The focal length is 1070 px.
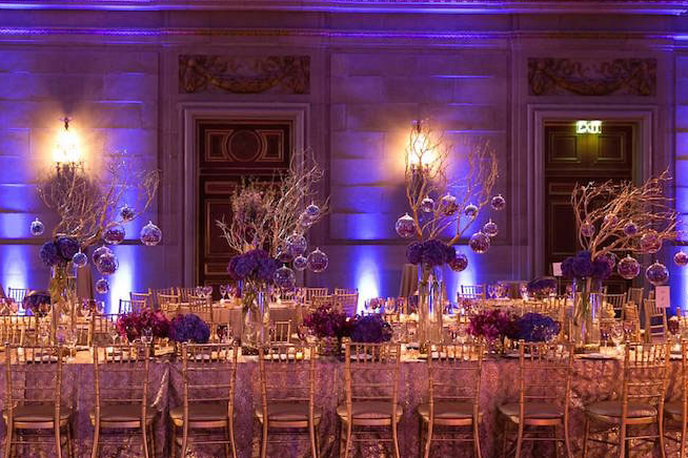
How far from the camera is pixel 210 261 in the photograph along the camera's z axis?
12.8 meters

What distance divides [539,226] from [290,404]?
7033 mm

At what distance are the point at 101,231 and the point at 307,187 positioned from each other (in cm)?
497

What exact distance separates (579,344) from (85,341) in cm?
329

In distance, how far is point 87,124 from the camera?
489 inches

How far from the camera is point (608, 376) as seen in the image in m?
6.70

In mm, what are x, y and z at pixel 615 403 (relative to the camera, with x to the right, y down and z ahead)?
(1638, 1055, 6540)

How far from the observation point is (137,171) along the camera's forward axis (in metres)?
12.4

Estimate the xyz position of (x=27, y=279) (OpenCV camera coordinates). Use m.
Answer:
(-3.68, 0.59, 12.43)

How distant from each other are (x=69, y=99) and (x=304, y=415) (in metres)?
7.31

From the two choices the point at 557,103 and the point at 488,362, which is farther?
the point at 557,103

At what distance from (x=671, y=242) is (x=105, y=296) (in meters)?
6.74

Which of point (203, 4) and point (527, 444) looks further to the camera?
point (203, 4)

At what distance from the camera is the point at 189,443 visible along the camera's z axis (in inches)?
253

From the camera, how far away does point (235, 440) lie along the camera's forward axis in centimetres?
643

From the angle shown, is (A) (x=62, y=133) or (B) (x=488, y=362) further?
(A) (x=62, y=133)

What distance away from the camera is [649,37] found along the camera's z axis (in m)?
12.8

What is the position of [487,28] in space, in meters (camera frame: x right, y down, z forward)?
(1.71, -2.38, 12.74)

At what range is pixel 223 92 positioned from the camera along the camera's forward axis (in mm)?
12497

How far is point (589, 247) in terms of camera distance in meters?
7.80

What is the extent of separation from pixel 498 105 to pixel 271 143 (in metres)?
2.74
